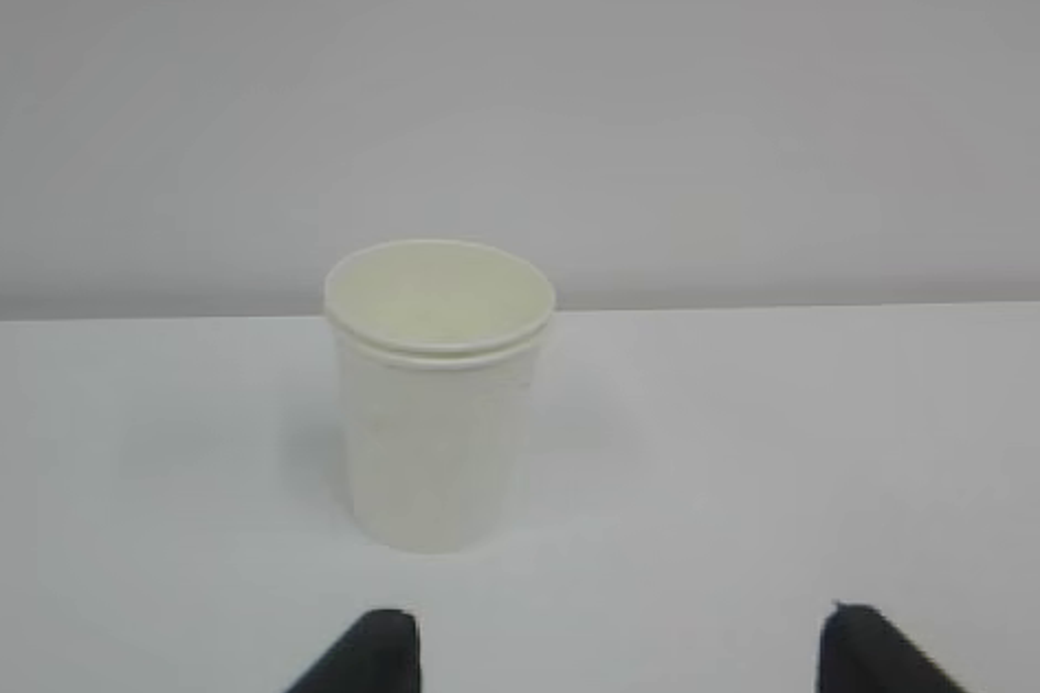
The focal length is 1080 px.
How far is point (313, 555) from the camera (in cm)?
35.3
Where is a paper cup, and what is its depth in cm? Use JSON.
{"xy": [440, 394], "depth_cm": 31.6}
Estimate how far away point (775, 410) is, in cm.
46.4
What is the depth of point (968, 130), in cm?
53.8
